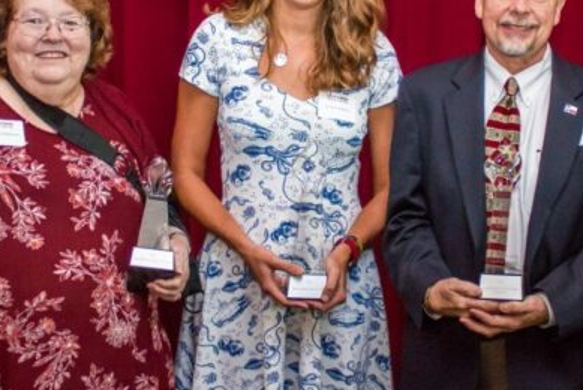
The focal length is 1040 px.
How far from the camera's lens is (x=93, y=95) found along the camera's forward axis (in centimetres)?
260

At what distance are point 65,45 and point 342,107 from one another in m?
0.70

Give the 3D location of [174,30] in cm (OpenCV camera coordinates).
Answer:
(-39, -55, 347)

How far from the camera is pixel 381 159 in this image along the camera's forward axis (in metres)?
2.76

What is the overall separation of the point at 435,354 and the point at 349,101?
69 centimetres

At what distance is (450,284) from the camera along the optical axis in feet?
7.38

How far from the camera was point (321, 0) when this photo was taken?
274cm

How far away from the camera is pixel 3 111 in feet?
7.91

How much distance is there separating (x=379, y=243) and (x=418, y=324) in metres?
1.02

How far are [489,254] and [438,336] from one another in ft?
0.79

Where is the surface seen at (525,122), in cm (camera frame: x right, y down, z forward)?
(54, -17, 238)

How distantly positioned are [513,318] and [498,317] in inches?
1.3

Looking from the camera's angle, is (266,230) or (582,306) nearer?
(582,306)

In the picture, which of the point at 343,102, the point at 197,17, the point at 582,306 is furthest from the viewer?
the point at 197,17

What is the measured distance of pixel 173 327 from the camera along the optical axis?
3384mm

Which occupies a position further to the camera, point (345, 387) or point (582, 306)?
point (345, 387)

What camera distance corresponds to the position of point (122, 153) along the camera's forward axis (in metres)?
2.51

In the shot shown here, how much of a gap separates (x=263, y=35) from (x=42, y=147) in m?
0.66

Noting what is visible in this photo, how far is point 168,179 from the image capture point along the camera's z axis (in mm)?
2534

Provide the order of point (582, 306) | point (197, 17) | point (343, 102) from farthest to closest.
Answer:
point (197, 17)
point (343, 102)
point (582, 306)

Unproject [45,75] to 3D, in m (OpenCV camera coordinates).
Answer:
(-0.57, -0.28, 2.43)

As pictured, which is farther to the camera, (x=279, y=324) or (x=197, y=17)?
(x=197, y=17)

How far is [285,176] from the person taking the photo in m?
2.66
